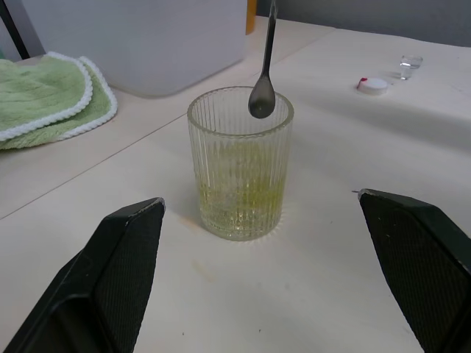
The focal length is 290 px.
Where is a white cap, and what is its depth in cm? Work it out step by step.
Pixel: (373, 86)
Edges: (359, 84), (387, 88)
Span in the image = sqrt((387 - 359)**2 + (88 - 84)**2) = 28 px
True span ~ 3.8 cm
Distance from the camera = focal length * true span / span in the image = 290 * 3.8 / 28 = 39.4 cm
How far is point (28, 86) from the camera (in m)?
0.333
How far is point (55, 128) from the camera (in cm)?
32.6
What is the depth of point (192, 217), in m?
0.240
